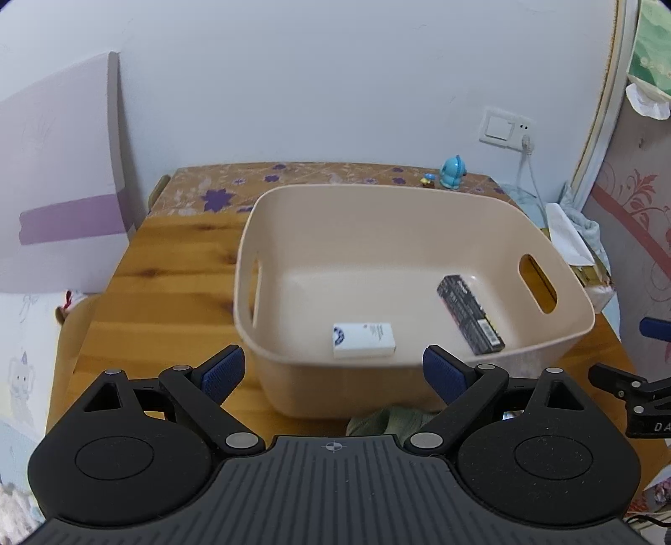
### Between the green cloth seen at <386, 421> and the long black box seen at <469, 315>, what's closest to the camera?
The green cloth

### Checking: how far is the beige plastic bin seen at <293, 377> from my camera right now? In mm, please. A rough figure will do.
About 174mm

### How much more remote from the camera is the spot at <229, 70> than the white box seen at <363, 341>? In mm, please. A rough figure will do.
About 181mm

